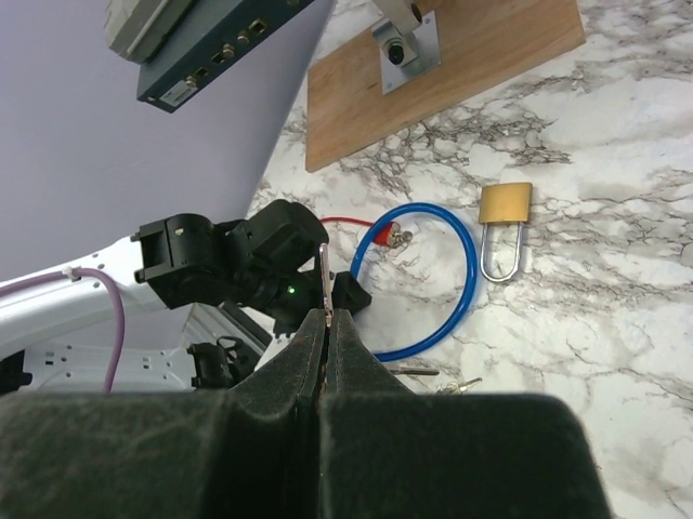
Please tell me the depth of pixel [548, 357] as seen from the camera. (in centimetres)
~42.7 centimetres
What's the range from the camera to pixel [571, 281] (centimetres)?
~43.0 centimetres
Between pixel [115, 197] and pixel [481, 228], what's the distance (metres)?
~0.604 metres
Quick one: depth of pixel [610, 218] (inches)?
~16.5 inches
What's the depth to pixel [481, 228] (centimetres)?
~50.9 centimetres
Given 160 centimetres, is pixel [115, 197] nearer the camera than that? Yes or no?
yes
